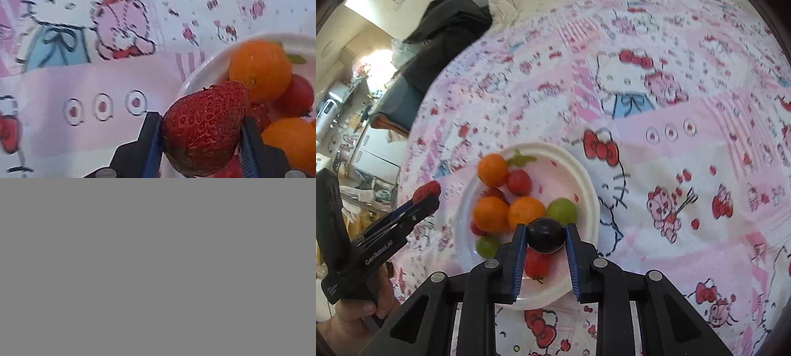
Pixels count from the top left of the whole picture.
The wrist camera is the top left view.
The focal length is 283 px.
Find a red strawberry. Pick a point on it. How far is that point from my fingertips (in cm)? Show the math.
Where the fingertips would meet: at (199, 125), depth ≈ 13.1 cm
Red strawberry: at (205, 135), depth ≈ 10.9 cm
Ahead = object depth − fingertip depth = 10.9 − 13.1 = -2.2 cm
Right of the fingertips ≈ 0.2 cm
Down from the fingertips ≈ -0.2 cm
Distance = √(ahead² + right² + down²) = √((-2.2)² + 0.2² + (-0.2)²) = 2.2 cm
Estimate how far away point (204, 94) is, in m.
0.124
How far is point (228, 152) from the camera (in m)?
0.112
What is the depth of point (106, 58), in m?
0.191
